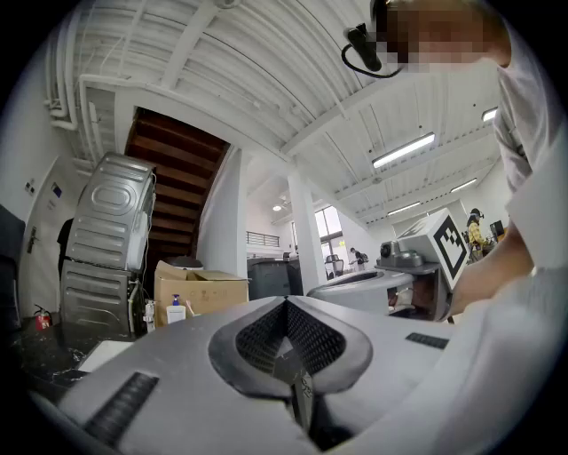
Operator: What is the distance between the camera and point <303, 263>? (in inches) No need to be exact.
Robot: 64 inches
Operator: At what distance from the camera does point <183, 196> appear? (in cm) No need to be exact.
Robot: 172 centimeters
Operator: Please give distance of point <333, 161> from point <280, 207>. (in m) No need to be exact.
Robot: 1.86 meters
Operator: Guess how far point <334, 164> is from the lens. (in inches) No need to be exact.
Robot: 93 inches
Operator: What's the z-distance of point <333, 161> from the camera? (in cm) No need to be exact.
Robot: 228 centimeters
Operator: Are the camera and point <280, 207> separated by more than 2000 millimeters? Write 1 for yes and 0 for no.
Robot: 1
